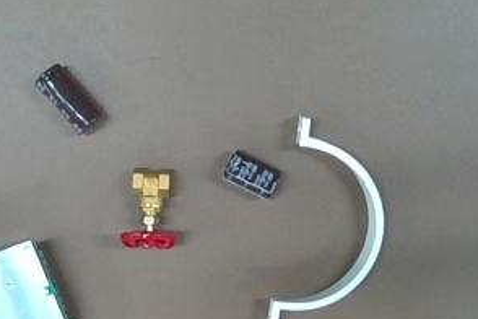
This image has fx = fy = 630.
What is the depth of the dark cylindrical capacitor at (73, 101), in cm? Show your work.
Physical span ≈ 6.4 cm
Endpoints: (45, 71), (95, 125)
Span in the image = √((95 − 45)² + (125 − 71)²) = 74 px
Distance from the camera = focal length × physical span / span in the image = 630 × 6.4 / 74 = 54.5 cm
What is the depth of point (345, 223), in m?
0.605
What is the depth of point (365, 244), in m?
0.606
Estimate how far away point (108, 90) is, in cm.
58.7
